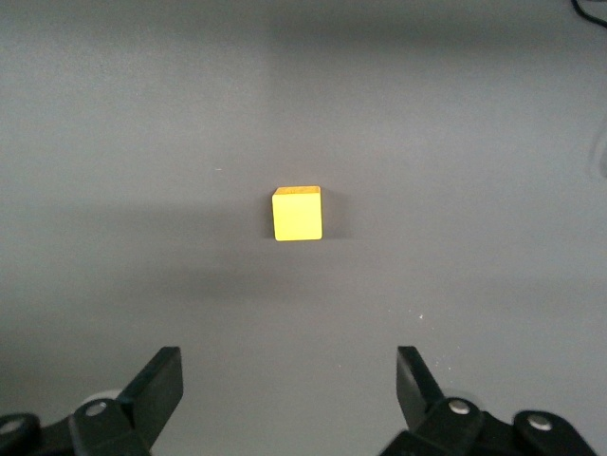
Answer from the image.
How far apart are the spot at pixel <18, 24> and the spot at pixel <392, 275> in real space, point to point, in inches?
19.9

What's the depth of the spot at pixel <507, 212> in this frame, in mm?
430

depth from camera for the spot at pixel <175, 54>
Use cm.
39.6

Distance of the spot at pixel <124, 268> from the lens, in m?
0.464

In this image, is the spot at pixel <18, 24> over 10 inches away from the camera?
Yes.

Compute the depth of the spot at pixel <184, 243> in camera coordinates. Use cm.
45.2

